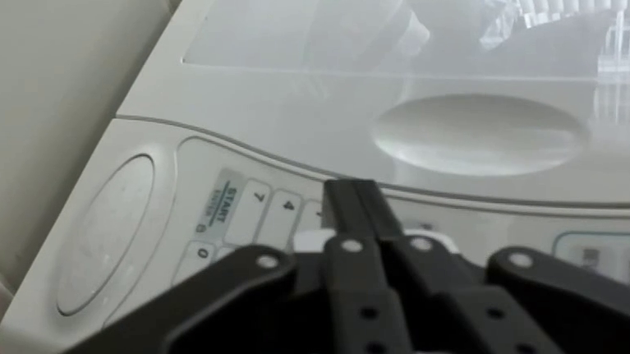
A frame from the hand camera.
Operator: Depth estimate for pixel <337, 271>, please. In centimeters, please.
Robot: about 11.8 centimeters
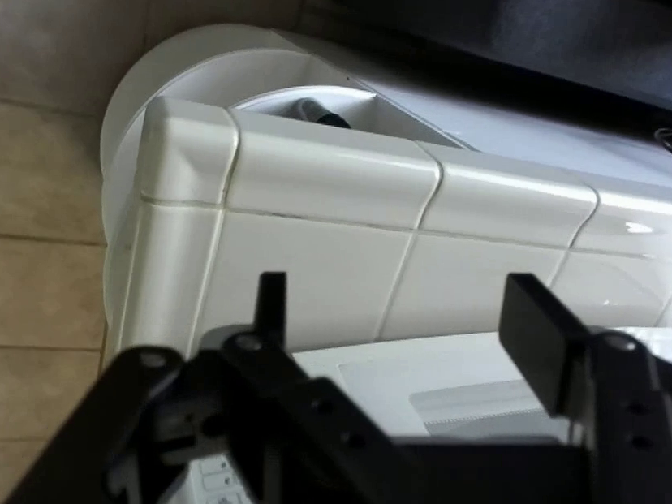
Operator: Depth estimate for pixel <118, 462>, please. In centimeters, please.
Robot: about 8.7 centimeters
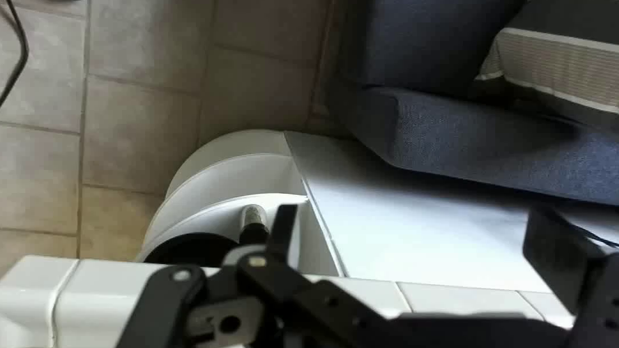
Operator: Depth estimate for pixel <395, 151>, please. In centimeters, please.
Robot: about 67.6 centimeters
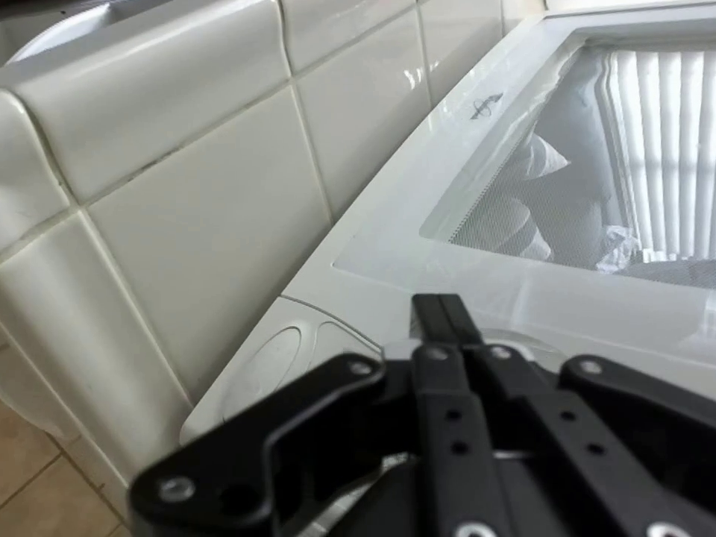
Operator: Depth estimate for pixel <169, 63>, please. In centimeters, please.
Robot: about 25.4 centimeters
